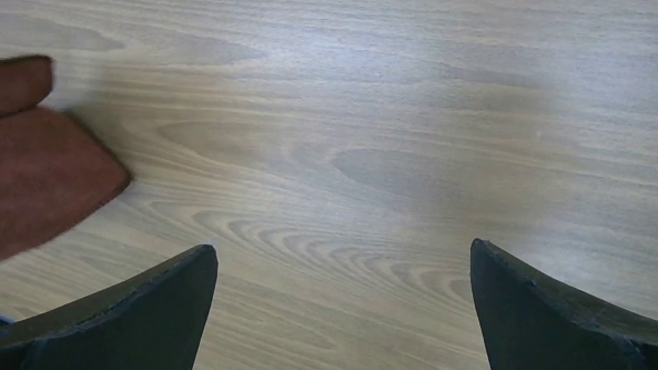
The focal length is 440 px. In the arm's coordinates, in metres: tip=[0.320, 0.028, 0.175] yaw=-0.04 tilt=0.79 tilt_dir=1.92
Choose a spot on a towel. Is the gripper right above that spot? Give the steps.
Towel: at (44, 176)
Spot straight below the gripper: (434, 190)
Error right in the picture ≈ -0.277 m
Error up in the picture ≈ 0.011 m
Picture right, in the arm's axes = (cos(yaw), sin(yaw)) = (cos(-0.04), sin(-0.04)) = (0.999, -0.040)
Picture up, in the arm's axes = (-sin(yaw), cos(yaw)) = (0.040, 0.999)
Move = error right × picture right + error up × picture up = -0.277 × (0.999, -0.040) + 0.011 × (0.040, 0.999) = (-0.276, 0.022) m
Goal = tip + move = (0.320, 0.028) + (-0.276, 0.022) = (0.044, 0.050) m
Length of the move = √((-0.276)² + 0.022²) = 0.277 m
Lined up (within 0.02 m)? 0.277 ≥ 0.02, so no
